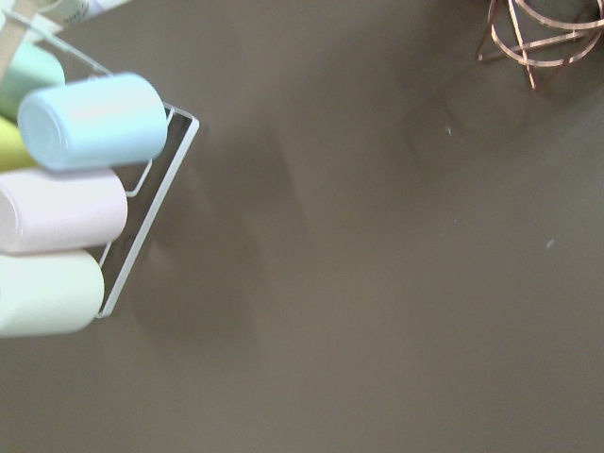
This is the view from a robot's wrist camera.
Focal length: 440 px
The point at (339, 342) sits 16.2 in from the camera.
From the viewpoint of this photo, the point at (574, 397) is 14.7 in away.
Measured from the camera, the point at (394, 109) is 17.0 in away.
